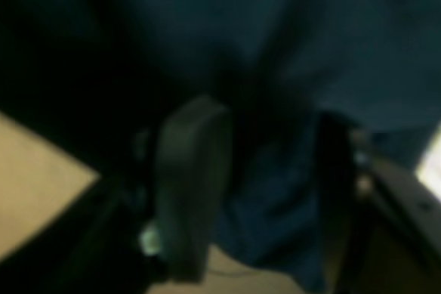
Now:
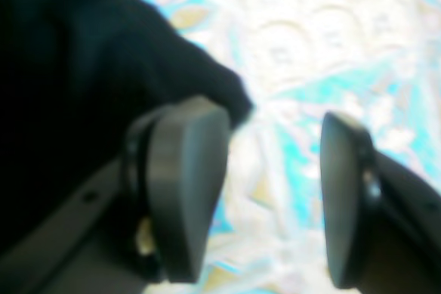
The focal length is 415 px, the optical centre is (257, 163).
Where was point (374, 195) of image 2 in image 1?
on the gripper
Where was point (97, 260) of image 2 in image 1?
on the gripper
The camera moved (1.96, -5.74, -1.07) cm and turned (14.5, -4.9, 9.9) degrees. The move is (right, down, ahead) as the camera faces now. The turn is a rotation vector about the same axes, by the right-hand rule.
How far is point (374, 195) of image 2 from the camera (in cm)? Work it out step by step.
Match in image 1: it moves with the camera, so can't triangulate
Depth ≈ 8.4 cm
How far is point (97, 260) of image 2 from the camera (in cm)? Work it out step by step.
Match in image 1: it moves with the camera, so can't triangulate
Depth ≈ 7.6 cm
